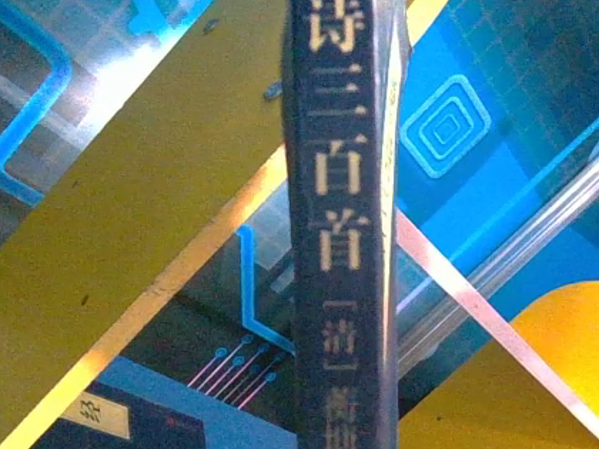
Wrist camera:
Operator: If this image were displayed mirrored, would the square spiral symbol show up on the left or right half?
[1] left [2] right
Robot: 1
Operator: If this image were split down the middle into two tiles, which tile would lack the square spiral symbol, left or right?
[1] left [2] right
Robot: 1
